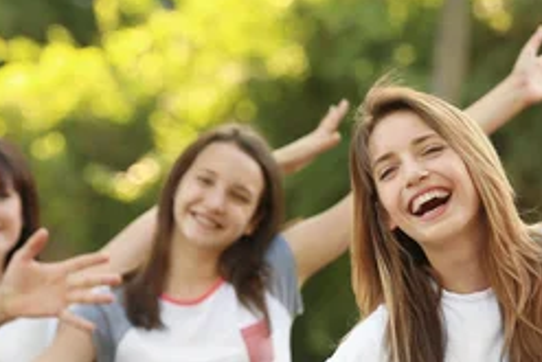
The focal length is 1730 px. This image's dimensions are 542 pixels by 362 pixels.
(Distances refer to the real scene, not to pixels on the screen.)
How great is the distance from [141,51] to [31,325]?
58.3 feet

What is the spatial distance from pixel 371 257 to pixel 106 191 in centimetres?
1814

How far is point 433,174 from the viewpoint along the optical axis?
346cm

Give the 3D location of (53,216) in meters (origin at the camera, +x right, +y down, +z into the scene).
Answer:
(-2.83, 0.46, 22.42)

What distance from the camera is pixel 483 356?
3.42 metres

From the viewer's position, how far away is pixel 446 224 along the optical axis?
135 inches

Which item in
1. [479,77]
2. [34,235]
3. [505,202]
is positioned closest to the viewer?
[505,202]

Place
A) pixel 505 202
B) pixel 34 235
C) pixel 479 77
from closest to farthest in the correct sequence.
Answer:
1. pixel 505 202
2. pixel 34 235
3. pixel 479 77

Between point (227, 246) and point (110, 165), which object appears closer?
point (227, 246)

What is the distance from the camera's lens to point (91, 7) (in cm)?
4558

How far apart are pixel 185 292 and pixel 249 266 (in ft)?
0.63

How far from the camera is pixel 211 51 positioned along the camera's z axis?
21004 millimetres

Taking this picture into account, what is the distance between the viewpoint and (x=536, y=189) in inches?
741

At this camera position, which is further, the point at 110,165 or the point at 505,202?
the point at 110,165

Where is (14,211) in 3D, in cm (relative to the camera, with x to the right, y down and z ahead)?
(-72, 9, 482)

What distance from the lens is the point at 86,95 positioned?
22.8m

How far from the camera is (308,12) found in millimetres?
20239

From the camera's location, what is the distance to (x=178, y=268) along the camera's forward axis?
15.5ft

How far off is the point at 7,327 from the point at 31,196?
1.30ft

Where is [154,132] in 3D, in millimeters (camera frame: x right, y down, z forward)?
(-1497, -622, 22210)

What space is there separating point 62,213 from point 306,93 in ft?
12.6

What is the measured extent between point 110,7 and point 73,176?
3.99m

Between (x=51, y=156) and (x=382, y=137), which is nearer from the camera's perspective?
(x=382, y=137)
